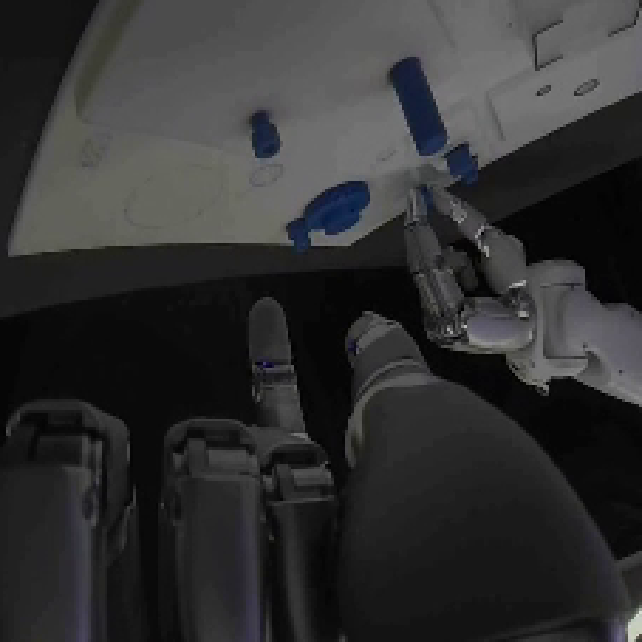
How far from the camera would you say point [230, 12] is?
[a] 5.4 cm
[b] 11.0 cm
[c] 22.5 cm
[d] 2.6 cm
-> [b]
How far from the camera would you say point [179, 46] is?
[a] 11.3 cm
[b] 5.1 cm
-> [a]
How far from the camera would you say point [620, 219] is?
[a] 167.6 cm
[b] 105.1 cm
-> [b]
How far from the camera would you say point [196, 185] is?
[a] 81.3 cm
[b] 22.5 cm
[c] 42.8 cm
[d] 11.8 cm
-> [b]
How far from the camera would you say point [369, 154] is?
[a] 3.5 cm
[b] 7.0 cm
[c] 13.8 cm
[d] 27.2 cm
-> [d]
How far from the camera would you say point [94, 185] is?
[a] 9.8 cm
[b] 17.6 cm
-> [b]
